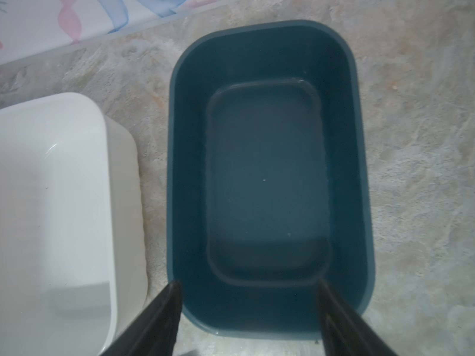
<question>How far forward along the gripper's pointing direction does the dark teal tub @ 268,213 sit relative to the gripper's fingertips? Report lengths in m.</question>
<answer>0.119 meters</answer>
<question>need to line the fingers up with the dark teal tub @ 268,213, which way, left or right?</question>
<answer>right</answer>
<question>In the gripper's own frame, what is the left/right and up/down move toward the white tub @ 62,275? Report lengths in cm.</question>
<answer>left 22.9 centimeters, down 12.6 centimeters</answer>
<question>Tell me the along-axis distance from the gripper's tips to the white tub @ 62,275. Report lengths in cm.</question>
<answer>11.2 centimeters</answer>
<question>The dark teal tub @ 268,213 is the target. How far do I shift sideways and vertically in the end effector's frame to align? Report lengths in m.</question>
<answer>right 0.024 meters, down 0.045 meters</answer>
